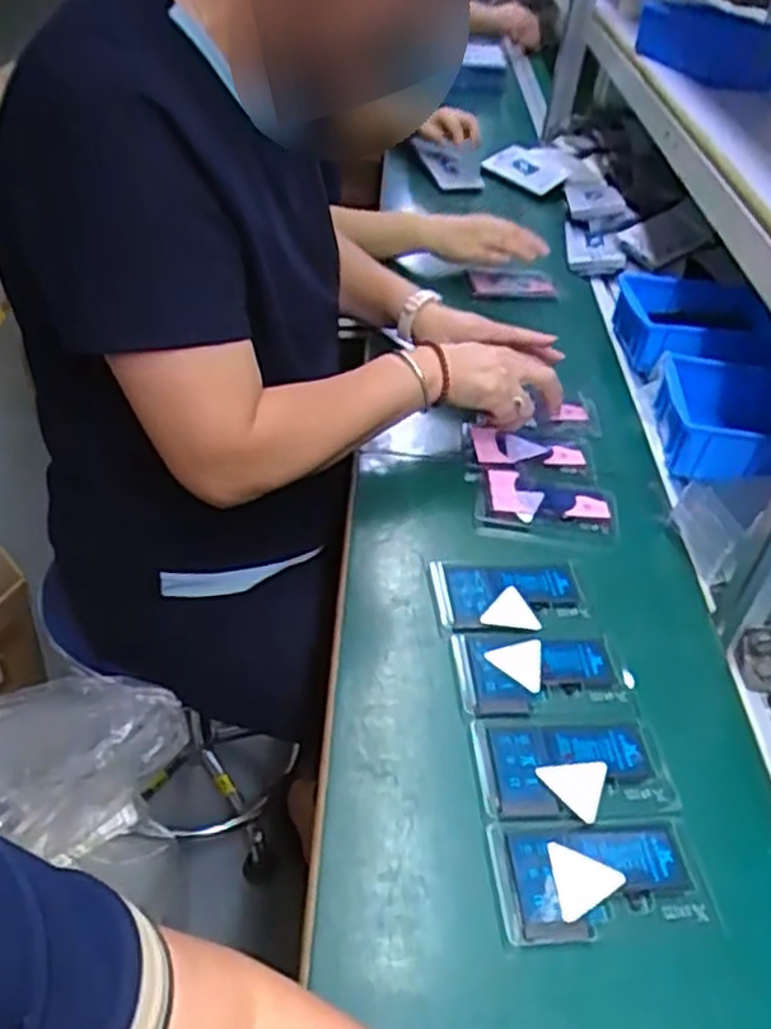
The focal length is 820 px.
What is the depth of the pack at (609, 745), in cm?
53.6
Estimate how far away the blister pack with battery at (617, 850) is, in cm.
48.7
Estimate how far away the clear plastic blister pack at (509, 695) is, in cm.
59.5
